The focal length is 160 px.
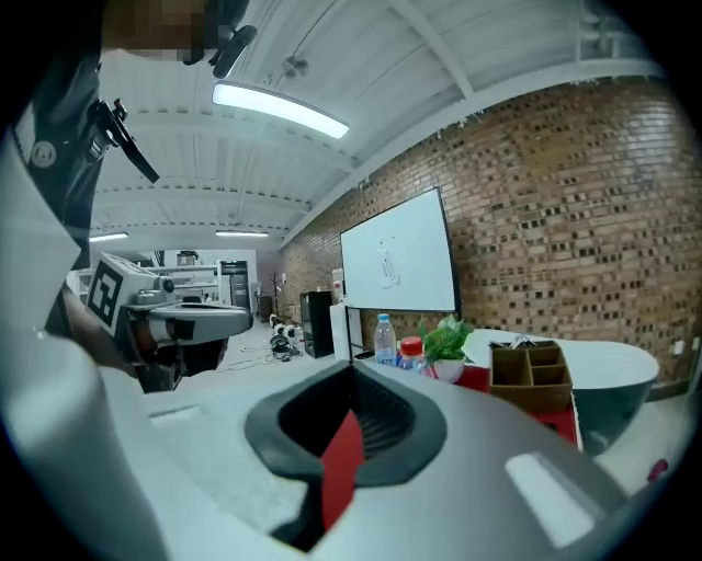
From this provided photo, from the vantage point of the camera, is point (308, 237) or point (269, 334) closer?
point (308, 237)

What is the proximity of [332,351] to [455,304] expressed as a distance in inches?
86.44

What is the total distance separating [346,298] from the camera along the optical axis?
184.7cm

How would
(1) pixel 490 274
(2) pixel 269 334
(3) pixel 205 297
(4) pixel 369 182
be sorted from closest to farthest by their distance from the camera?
(1) pixel 490 274 → (4) pixel 369 182 → (3) pixel 205 297 → (2) pixel 269 334

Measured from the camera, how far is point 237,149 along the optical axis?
5.091ft

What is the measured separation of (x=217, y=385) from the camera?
4.884 feet

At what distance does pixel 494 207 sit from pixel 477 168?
378mm

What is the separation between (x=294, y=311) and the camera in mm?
3145

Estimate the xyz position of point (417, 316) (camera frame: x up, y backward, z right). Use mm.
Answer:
(-384, -1566, 647)

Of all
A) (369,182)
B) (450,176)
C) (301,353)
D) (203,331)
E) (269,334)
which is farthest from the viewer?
(269,334)

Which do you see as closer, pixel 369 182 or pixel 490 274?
pixel 490 274

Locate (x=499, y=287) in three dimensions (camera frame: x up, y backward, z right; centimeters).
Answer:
(-7.3, -99.3, 109.7)

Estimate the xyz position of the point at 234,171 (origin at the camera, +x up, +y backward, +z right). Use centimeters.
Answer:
(161.5, -192.4, -179.5)

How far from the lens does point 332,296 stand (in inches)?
108.32

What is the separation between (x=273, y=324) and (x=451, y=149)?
561.9 cm

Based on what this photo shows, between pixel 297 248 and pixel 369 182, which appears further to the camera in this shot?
pixel 297 248

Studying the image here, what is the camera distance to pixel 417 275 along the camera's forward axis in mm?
1224

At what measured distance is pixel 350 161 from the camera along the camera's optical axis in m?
2.132

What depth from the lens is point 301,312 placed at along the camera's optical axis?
2777 mm

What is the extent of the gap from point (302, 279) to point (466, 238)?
3.271 meters

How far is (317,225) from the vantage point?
302.6 cm

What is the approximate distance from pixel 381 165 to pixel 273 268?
4622 mm

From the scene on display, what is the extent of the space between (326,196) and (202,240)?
3653 mm
